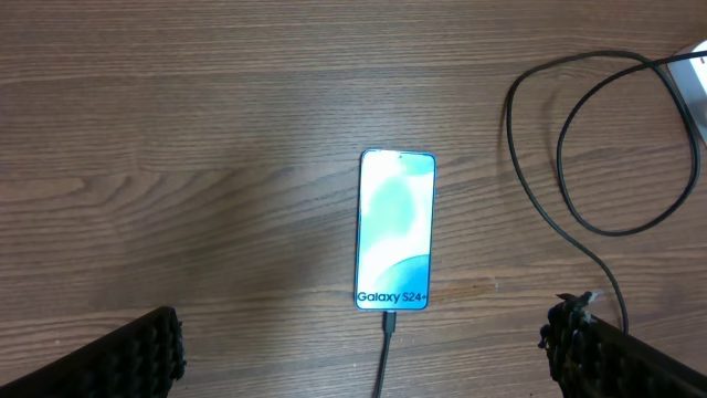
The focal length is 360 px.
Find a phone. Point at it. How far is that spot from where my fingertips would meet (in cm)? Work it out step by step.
Where the fingertips would meet: pixel (350, 326), depth ≈ 9.5 cm
Phone: pixel (399, 173), depth ≈ 35.3 cm
Ahead = object depth - fingertip depth = 35.3 - 9.5 = 25.8 cm
Right of the fingertips ≈ 4.5 cm
Down from the fingertips ≈ -6.0 cm
Distance = sqrt(ahead^2 + right^2 + down^2) = sqrt(25.8^2 + 4.5^2 + (-6.0)^2) = 26.9 cm
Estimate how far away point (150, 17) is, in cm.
32.3
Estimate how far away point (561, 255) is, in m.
0.393
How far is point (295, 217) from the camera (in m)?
0.348
